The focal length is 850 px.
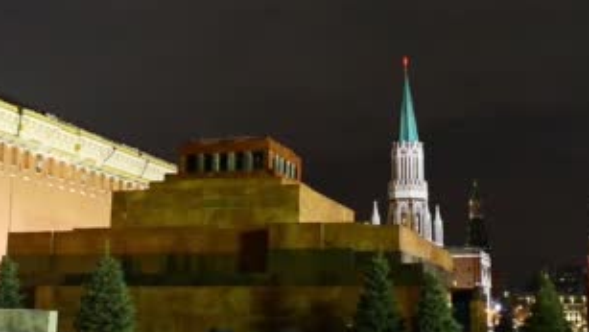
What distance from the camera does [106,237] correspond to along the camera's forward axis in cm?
3114

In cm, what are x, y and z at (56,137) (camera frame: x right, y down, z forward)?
(-1359, -165, 4846)

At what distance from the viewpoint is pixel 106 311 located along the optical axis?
20710mm

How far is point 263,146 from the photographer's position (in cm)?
3315

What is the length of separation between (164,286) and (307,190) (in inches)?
256

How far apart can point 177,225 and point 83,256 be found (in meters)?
3.63

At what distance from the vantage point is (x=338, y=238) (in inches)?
1105

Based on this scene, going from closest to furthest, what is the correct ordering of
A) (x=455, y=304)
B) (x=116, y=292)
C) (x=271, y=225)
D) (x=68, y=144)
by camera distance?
1. (x=116, y=292)
2. (x=271, y=225)
3. (x=455, y=304)
4. (x=68, y=144)

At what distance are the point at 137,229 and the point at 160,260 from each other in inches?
64.0

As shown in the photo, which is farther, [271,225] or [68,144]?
[68,144]

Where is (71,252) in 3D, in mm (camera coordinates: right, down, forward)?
(-8313, 3219, 31835)

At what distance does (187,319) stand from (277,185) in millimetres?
5849

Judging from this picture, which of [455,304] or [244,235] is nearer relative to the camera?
[244,235]

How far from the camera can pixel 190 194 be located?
1265 inches

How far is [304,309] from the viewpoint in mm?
27227

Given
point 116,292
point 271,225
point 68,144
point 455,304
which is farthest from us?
point 68,144

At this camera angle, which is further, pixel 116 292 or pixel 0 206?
pixel 0 206

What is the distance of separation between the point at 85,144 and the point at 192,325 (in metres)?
25.6

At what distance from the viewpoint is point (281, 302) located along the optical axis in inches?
1082

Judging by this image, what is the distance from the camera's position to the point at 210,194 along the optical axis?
31.8m

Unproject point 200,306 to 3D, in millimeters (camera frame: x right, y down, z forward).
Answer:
(-3105, 4619, 28202)

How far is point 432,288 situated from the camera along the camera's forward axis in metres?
24.1

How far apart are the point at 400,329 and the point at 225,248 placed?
794 centimetres
